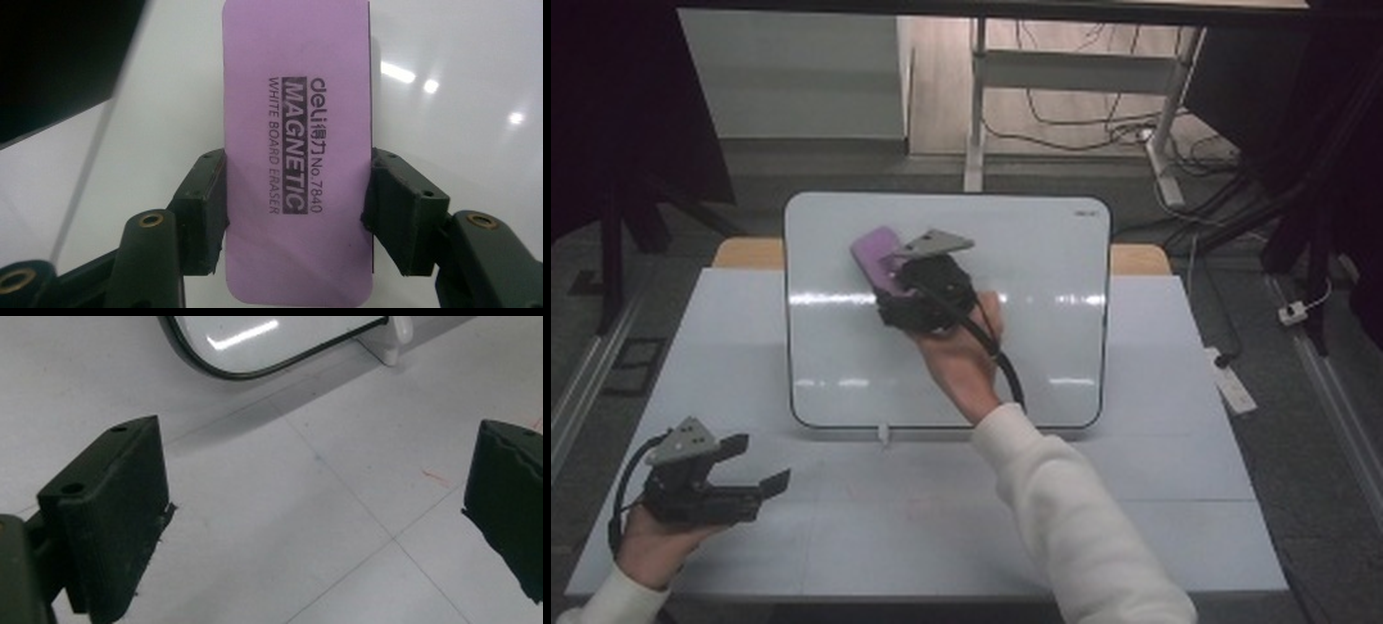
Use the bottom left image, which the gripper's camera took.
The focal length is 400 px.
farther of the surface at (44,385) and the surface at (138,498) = The surface at (44,385)
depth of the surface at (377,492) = 17.7 centimetres
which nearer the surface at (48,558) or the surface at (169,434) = The surface at (48,558)
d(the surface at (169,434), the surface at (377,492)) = 9.7 centimetres
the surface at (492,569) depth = 16.3 centimetres
